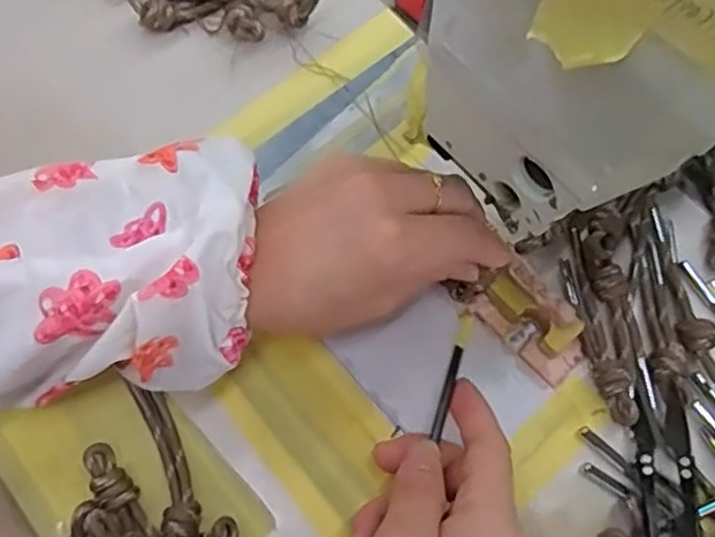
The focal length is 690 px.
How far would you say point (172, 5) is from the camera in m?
0.379

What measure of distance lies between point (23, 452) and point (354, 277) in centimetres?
16.8

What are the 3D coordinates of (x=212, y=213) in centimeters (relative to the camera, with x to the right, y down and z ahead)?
(-5.4, -2.0, 25.2)

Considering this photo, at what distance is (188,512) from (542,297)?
182 millimetres

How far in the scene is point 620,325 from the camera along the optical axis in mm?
329

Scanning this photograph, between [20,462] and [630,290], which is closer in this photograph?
[20,462]

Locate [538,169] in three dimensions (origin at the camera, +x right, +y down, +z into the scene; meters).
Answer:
(0.062, -0.034, 0.238)

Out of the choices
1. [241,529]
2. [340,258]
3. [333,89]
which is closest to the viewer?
[340,258]

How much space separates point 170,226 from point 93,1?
194 mm

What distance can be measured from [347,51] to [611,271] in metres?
0.184

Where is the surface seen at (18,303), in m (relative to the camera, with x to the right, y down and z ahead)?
(-0.132, 0.014, 0.262)

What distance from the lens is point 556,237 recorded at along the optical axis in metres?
0.346

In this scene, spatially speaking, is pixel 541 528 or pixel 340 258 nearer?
pixel 340 258

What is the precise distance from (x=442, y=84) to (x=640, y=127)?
3.30 inches

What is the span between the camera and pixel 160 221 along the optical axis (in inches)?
10.69

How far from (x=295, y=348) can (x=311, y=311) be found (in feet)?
0.130

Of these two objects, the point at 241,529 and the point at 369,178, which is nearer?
the point at 369,178

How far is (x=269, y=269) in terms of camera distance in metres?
0.269

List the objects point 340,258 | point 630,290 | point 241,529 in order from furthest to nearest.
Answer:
point 630,290, point 241,529, point 340,258

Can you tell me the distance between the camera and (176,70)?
37.9 centimetres

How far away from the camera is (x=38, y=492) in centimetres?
29.4

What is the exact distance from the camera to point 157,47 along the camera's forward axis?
381mm

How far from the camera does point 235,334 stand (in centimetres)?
27.4
